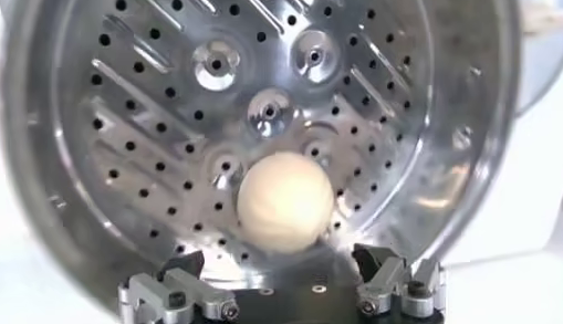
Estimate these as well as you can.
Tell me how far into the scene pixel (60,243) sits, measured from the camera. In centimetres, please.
approximately 17.8cm
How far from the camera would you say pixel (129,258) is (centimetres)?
approximately 24.9cm
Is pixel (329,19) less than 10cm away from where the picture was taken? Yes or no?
no
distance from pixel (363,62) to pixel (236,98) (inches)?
approximately 4.0in
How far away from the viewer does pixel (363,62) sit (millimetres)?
approximately 280mm
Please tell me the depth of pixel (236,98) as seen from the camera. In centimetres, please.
approximately 25.4cm
